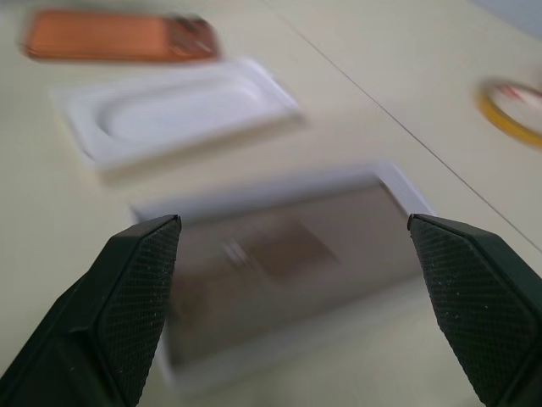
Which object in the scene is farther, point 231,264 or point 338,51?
point 338,51

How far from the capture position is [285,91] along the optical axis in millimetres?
300

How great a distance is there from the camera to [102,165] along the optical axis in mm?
213

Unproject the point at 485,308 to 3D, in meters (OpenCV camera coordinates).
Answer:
(0.045, 0.022, 0.068)

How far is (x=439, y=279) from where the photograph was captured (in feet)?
0.282

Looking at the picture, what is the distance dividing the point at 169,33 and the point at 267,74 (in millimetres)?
103

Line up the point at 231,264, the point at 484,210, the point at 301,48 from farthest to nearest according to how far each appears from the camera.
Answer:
the point at 301,48
the point at 484,210
the point at 231,264

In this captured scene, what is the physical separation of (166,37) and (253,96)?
0.357 ft

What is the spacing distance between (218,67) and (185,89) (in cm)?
4.8

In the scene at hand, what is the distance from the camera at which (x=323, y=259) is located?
0.609 feet

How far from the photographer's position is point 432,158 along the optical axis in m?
0.273

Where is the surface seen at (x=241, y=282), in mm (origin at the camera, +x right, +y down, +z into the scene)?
(-13, 40, 169)

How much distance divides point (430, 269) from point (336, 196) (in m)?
0.137

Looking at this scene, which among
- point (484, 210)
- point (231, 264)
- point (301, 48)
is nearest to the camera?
point (231, 264)

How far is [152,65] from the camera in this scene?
29.6 cm

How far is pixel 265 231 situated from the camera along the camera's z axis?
194 mm

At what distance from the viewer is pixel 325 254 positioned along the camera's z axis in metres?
0.188

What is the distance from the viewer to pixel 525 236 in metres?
0.234

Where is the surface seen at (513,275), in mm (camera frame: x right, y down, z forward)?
(47, 14, 63)

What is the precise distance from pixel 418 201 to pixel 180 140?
17.6cm

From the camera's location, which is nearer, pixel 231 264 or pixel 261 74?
pixel 231 264

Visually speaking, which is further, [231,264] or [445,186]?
[445,186]

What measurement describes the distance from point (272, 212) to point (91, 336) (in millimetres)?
155
